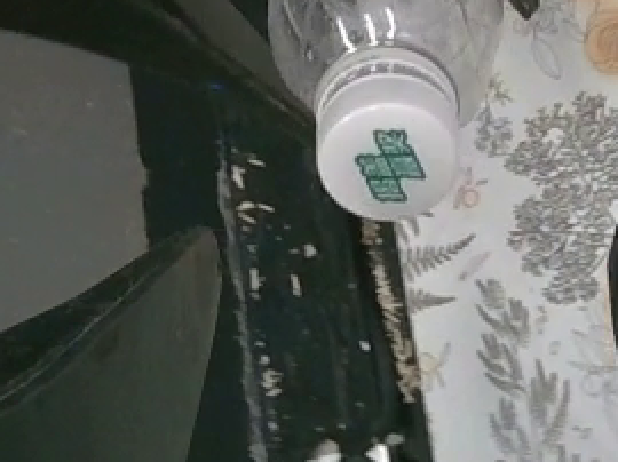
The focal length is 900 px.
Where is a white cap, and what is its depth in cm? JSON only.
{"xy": [383, 145], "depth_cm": 18.1}
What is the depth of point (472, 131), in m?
0.392
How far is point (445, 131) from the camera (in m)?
0.181
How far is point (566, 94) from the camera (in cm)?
37.5
